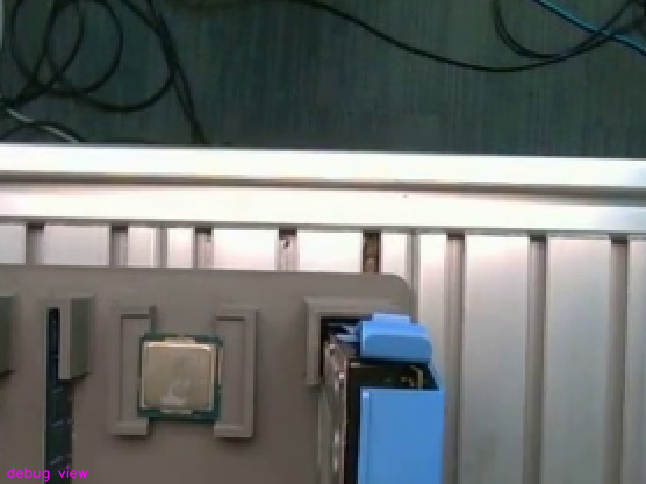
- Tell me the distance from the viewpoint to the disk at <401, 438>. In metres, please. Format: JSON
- {"value_m": 0.160}
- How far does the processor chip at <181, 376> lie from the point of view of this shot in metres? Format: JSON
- {"value_m": 0.298}
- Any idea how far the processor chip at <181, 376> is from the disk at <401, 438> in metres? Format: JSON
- {"value_m": 0.161}
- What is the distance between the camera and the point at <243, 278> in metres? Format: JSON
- {"value_m": 0.314}
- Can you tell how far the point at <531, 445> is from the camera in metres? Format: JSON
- {"value_m": 0.317}
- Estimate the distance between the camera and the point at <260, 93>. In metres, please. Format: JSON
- {"value_m": 1.182}
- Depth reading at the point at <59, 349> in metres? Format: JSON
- {"value_m": 0.291}
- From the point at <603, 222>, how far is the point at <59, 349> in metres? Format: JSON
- {"value_m": 0.257}
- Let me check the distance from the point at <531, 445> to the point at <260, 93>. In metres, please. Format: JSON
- {"value_m": 0.955}
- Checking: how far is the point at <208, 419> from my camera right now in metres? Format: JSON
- {"value_m": 0.302}
